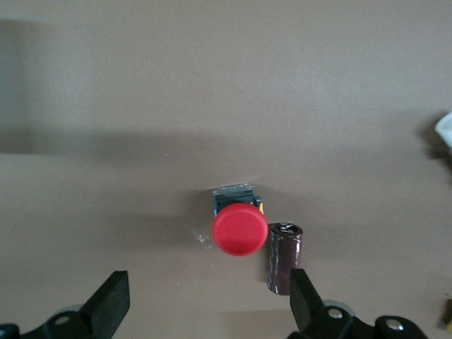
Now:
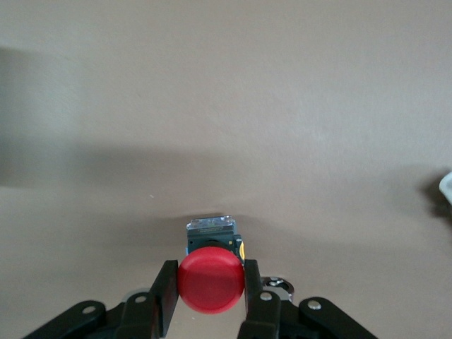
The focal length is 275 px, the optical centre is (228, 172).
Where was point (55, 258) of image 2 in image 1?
[83, 217]
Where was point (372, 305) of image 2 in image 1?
[375, 243]
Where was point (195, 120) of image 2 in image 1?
[201, 79]
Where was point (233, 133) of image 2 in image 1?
[238, 89]
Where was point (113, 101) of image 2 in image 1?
[123, 66]
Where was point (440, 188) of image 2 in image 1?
[437, 130]
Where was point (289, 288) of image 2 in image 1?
[298, 230]
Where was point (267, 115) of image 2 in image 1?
[269, 70]
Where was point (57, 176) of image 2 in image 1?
[77, 141]
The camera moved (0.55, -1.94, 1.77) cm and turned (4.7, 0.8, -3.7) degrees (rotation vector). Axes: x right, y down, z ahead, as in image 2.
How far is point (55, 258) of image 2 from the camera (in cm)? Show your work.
Match in image 1: (83, 217)
Lens distortion: small
Corrected for the turn = (83, 217) rotated by (-4.7, -0.8, 3.7) degrees = (72, 231)
Parallax in y = 231 - 258 = -27 px
Pixels from centre = 231 - 172 = 59 px
Depth = (focal length * move down - pixels from centre * move ahead) / parallax = (275 * (-1.94) - 59 * 1.77) / (-27) = (-533.5 - 104.43) / (-27) = -637.93 / (-27) = 23.6 cm
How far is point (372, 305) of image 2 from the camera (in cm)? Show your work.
Match in image 1: (375, 243)
Lens distortion: small
Corrected for the turn = (375, 243) rotated by (-4.7, -0.8, 3.7) degrees = (368, 277)
Parallax in y = 277 - 305 = -28 px
Pixels from centre = 277 - 172 = 105 px
Depth = (focal length * move down - pixels from centre * move ahead) / parallax = (275 * (-1.94) - 105 * 1.77) / (-28) = (-533.5 - 185.85) / (-28) = -719.35 / (-28) = 25.7 cm
